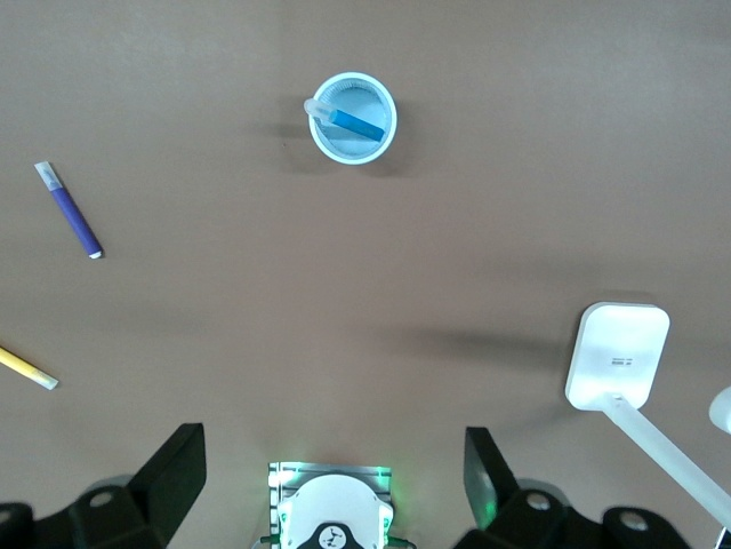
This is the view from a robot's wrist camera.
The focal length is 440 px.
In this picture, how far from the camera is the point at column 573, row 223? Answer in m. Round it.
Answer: 0.58 metres.
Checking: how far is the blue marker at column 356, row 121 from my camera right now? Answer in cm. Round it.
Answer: About 48 centimetres.
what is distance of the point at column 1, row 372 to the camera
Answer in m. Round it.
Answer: 0.65 metres.
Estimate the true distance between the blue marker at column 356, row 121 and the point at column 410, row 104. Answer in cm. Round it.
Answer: About 10 centimetres.
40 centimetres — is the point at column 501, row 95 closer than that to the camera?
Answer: No
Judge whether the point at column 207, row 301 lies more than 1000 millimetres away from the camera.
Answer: No
